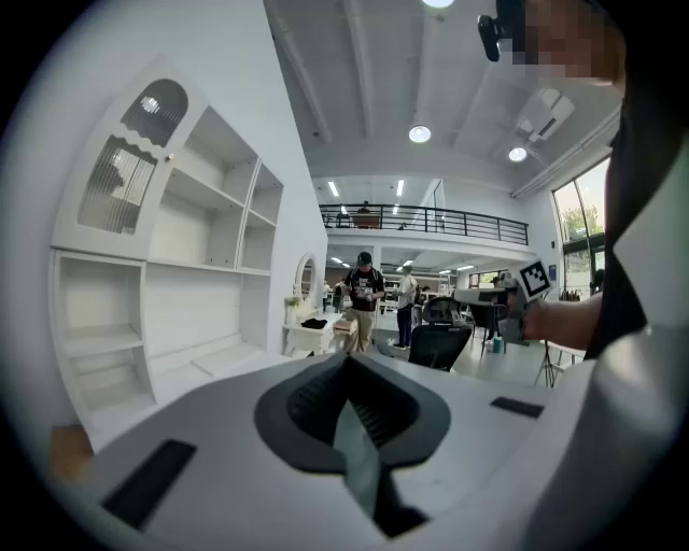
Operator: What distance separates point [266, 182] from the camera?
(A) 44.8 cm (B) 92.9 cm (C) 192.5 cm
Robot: B
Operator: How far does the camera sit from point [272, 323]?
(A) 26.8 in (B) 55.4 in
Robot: B
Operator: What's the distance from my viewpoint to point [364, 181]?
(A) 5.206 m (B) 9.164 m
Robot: A
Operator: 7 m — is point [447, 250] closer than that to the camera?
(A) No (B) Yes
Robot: B
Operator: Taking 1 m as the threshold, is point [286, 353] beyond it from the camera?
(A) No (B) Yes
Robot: B
